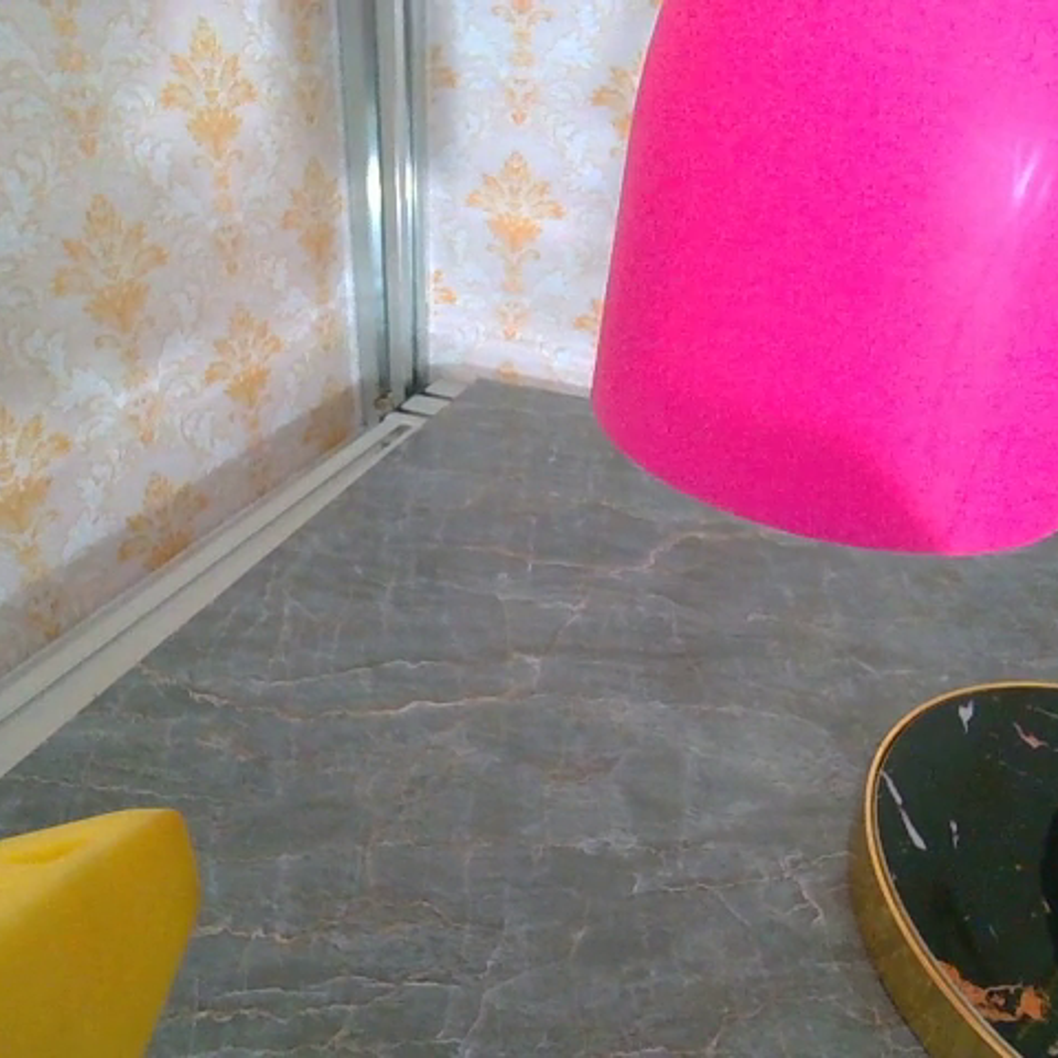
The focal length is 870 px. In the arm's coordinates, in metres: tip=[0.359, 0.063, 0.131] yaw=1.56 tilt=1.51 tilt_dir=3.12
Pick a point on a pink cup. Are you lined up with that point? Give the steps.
Pink cup: at (920, 243)
Where the gripper would land if lowered vertically: below the picture
Gap right in the picture ≈ 0.030 m
Gap up in the picture ≈ 0.040 m
Picture right, in the arm's axes = (cos(yaw), sin(yaw)) = (cos(1.56), sin(1.56)) = (0.011, 1.000)
Picture up, in the arm's axes = (-sin(yaw), cos(yaw)) = (-1.000, 0.011)
Move = gap right × picture right + gap up × picture up = 0.030 × (0.011, 1.000) + 0.040 × (-1.000, 0.011) = (-0.040, 0.030) m
New position = tip + move = (0.359, 0.063) + (-0.040, 0.030) = (0.319, 0.093) m
Distance to move = √((-0.040)² + 0.030²) = 0.050 m
Lined up (within 0.02 m)? 0.050 ≥ 0.02, so no
